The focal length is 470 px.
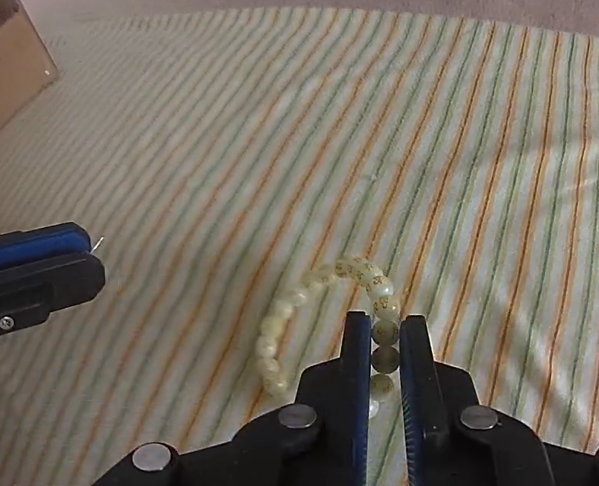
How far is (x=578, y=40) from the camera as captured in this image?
20.9 centimetres

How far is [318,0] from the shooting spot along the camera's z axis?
0.280 metres

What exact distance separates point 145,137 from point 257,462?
8.03 inches

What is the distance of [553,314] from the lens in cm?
14.5

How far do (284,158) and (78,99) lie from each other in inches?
6.55

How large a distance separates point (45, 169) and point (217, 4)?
0.166 m

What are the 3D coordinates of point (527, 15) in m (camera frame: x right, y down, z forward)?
(0.136, -0.140, 0.237)

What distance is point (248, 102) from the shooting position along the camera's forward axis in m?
0.235

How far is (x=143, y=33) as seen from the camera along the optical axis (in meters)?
0.302

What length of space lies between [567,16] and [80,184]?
0.303 m

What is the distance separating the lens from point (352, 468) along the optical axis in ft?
0.239

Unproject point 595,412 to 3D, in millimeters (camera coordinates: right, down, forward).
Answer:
(94, 59, 124)

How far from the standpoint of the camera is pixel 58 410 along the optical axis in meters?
0.169

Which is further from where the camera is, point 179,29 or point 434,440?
point 179,29

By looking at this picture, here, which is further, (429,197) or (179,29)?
(179,29)

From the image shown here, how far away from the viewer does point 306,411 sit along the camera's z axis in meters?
0.084

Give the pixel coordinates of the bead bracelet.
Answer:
[297, 314]

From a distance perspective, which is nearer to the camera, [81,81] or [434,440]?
[434,440]
